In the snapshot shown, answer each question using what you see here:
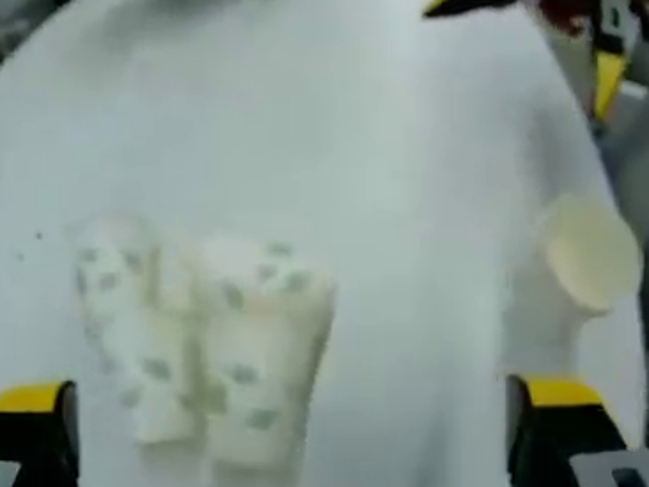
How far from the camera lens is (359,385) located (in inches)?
9.62

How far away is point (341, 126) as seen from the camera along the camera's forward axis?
14.46 inches

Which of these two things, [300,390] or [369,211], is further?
[369,211]

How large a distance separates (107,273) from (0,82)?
78.2 centimetres

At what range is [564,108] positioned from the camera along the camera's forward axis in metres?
0.37

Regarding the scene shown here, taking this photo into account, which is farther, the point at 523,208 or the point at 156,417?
the point at 523,208

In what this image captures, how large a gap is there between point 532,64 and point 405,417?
45.6cm

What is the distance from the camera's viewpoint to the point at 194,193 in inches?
13.29

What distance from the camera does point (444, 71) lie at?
406mm

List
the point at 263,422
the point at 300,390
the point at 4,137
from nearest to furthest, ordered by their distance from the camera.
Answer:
the point at 263,422
the point at 300,390
the point at 4,137

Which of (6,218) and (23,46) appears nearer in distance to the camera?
(6,218)

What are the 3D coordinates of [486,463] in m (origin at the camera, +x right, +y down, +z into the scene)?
(0.113, 0.148, 0.208)

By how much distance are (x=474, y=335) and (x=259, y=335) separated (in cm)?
15.5

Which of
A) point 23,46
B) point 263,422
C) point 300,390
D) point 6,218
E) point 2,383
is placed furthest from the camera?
point 23,46

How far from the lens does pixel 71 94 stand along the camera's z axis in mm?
470

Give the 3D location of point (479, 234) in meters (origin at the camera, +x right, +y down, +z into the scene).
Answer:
(0.129, -0.006, 0.295)

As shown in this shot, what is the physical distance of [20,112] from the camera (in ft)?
1.55

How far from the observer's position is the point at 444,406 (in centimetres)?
23.2

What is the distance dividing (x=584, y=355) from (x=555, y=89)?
327 millimetres

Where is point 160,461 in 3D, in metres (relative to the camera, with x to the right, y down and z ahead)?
(-0.112, 0.159, 0.220)

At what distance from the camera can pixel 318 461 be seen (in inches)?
8.65

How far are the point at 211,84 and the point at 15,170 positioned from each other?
31.2 centimetres

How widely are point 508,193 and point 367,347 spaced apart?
0.612 feet
